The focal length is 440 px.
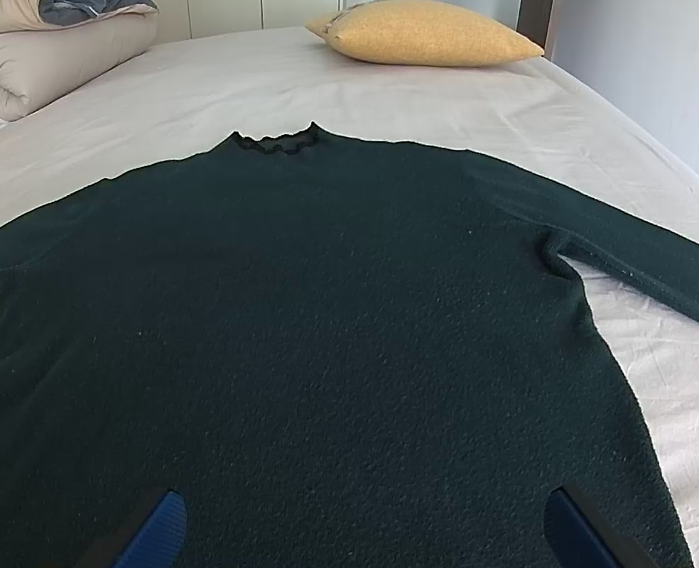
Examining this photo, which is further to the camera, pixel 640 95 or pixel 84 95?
pixel 640 95

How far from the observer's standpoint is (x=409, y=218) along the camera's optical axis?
0.34 meters

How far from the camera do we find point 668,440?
19.4 centimetres

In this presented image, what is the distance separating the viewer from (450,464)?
18.3cm

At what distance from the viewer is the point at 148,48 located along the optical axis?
134.7cm

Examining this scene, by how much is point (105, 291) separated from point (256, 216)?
0.430ft

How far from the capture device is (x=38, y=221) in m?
0.38

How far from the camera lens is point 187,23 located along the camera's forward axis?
1.92 m

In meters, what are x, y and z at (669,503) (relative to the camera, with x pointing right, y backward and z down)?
(0.163, -0.155, 0.102)

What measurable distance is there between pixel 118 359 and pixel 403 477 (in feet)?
0.59

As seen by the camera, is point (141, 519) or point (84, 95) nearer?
point (141, 519)

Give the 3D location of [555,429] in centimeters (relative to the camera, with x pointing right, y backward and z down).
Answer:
(10.5, -19.6, 7.1)

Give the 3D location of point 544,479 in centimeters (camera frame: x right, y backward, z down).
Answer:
(9.2, -17.5, 8.9)

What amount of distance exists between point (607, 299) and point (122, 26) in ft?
4.70

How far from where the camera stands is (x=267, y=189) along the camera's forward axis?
1.238ft

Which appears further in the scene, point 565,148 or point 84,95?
point 84,95

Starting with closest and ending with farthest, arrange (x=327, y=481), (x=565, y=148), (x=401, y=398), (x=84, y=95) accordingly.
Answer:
(x=327, y=481)
(x=401, y=398)
(x=565, y=148)
(x=84, y=95)

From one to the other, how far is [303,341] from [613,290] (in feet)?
0.77

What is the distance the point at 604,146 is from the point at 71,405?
26.21 inches

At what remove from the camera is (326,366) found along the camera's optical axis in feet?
0.75

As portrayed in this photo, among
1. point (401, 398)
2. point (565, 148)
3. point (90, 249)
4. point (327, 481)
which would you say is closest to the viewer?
point (327, 481)

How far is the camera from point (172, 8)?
1.81 metres

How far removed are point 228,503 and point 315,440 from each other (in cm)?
5.0
